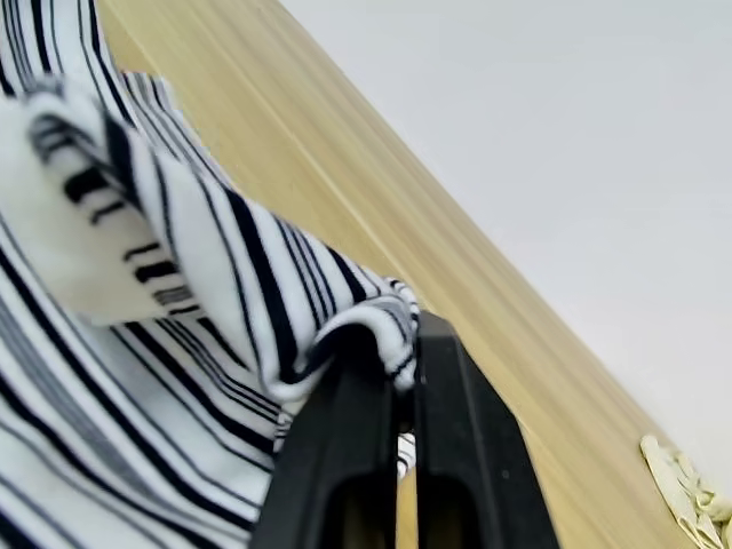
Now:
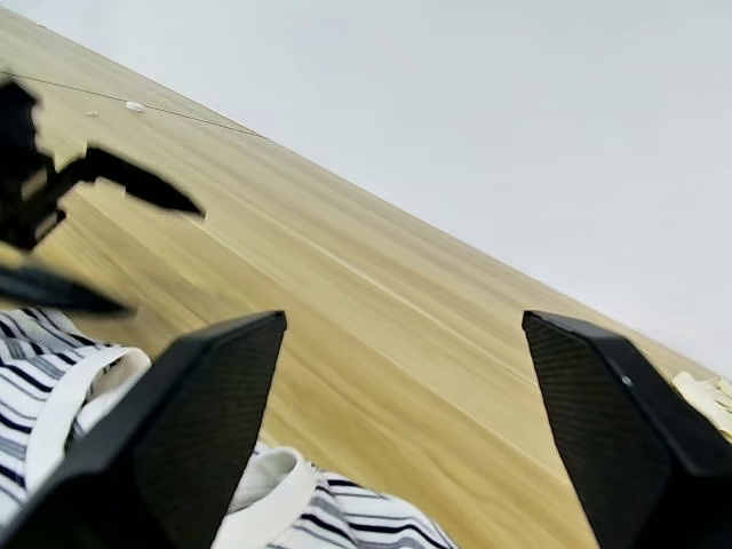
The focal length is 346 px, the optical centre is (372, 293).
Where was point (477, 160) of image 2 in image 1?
[535, 149]
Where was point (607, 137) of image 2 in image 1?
[691, 179]
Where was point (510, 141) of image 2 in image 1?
[583, 140]
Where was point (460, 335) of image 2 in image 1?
hidden
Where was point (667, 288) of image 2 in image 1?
[674, 364]
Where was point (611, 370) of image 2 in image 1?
on the gripper
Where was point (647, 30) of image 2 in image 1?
out of view
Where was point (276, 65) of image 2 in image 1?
out of view
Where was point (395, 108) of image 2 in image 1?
[465, 46]
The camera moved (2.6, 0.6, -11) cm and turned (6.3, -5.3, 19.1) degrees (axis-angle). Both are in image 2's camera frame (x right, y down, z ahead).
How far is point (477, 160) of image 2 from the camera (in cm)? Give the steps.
Same point in image 1: (535, 149)
Lens distortion: small
With the camera's turn undone = (535, 149) rotated by (-6.3, 5.3, -19.1) degrees = (516, 137)
Shift in x = 516 - 477 = 39 px
Pixels from centre = 516 - 372 = 144 px
Depth = (focal length × move right - pixels from centre × move ahead) / shift = (346 × 2.6 - 144 × (-11)) / 39 = (899.6 - (-1584)) / 39 = 2483.6 / 39 = 63.7 cm
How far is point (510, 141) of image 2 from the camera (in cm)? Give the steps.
Same point in image 1: (583, 140)
Lens distortion: small
With the camera's turn undone = (583, 140) rotated by (-6.3, 5.3, -19.1) degrees = (559, 111)
Shift in x = 559 - 510 = 49 px
Pixels from centre = 559 - 372 = 187 px
Depth = (focal length × move right - pixels from centre × move ahead) / shift = (346 × 2.6 - 187 × (-11)) / 49 = (899.6 - (-2057)) / 49 = 2956.6 / 49 = 60.3 cm
